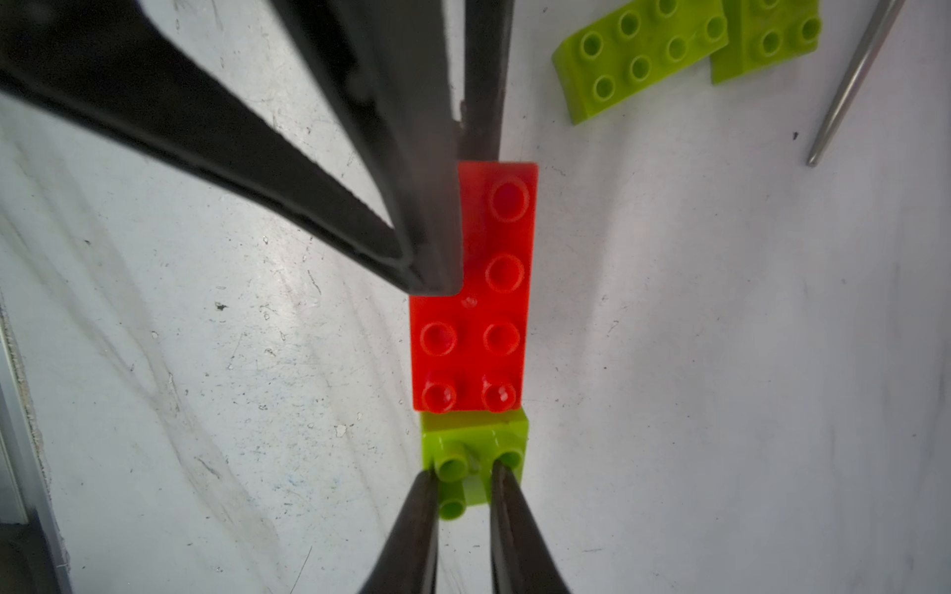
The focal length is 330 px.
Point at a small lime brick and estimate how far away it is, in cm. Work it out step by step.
Position in the image: (470, 438)
Opposite edges: (423, 466), (523, 463)
Apparent span = √((523 - 423)² + (466 - 463)²) = 100 px
Actual span ≈ 2.9 cm
Depth = focal length × actual span / apparent span = 330 × 2.9 / 100 = 9.6 cm
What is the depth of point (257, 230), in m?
0.173
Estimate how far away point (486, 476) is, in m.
0.096
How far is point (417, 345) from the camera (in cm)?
8.9
